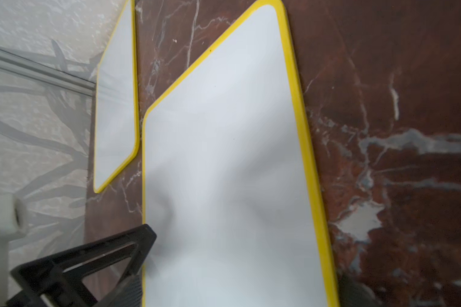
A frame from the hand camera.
In the photo, the whiteboard located at (117, 100) is found to the left of the gripper.
